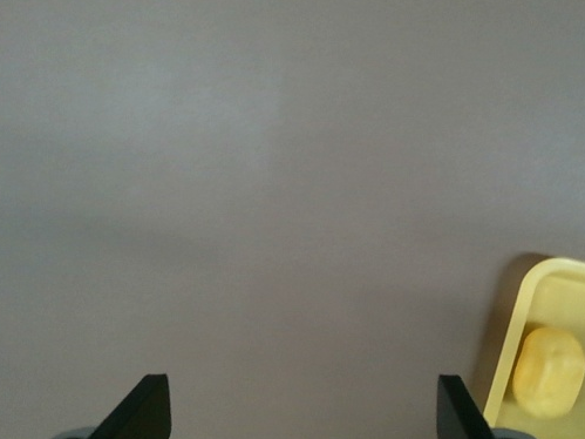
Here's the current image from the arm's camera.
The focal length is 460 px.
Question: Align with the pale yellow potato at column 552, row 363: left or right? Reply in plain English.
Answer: I'm going with right.

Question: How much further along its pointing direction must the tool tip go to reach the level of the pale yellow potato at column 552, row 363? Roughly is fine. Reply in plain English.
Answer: 27 centimeters along the approach axis.

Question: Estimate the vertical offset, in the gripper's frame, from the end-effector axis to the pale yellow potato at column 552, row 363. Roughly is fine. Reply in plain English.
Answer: You'd move 9 centimeters down.

